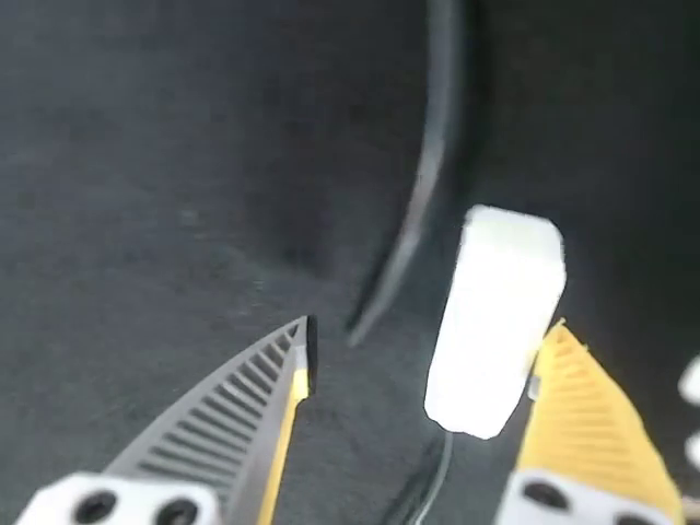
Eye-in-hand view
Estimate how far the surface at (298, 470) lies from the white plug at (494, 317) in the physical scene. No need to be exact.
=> 4 in
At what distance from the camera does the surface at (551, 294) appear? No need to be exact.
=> 4 in
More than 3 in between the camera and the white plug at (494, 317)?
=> yes
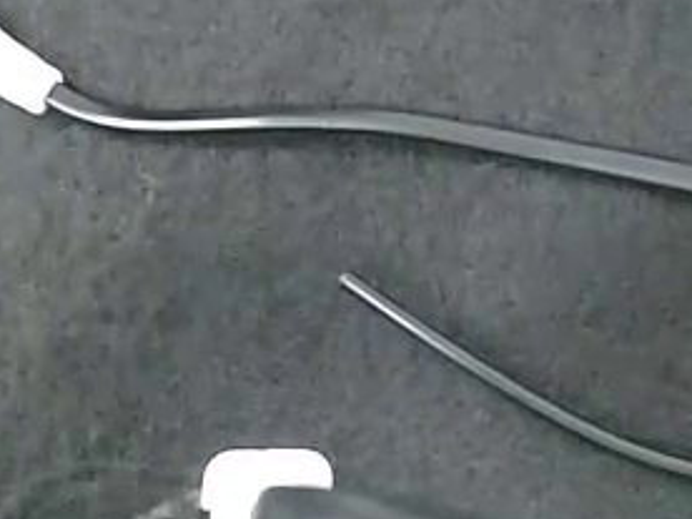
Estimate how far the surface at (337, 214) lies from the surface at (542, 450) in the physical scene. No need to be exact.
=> 2 in
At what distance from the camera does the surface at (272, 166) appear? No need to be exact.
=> 8 in
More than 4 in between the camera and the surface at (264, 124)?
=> yes
